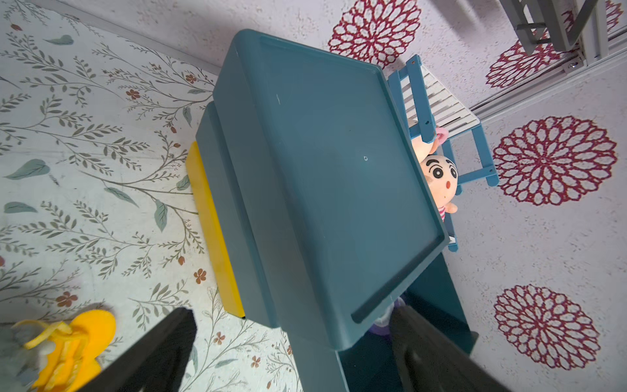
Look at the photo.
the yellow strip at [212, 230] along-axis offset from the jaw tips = 15.6 centimetres
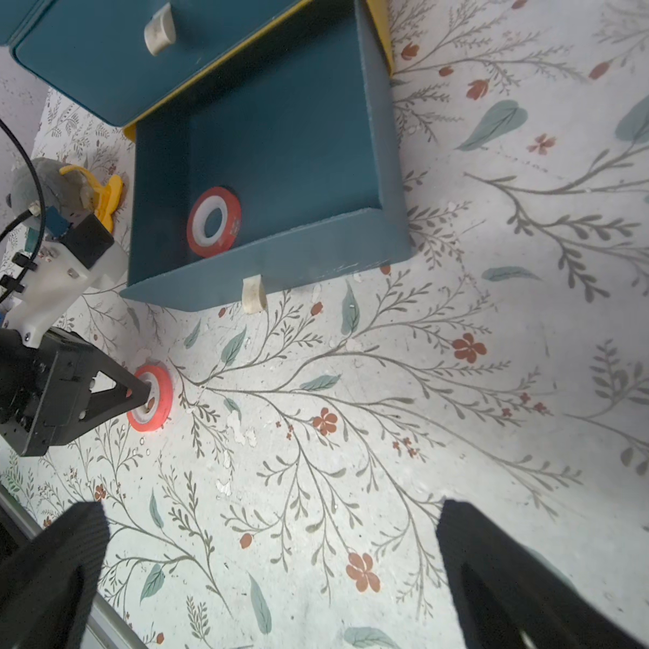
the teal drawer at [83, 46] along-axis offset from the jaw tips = 18.7 centimetres
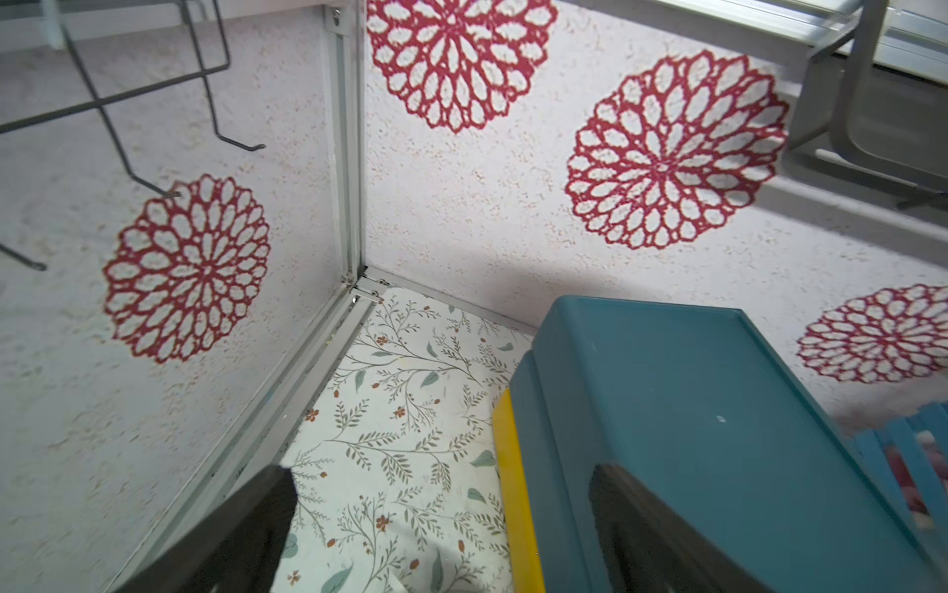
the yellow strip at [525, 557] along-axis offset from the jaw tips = 10.3 centimetres
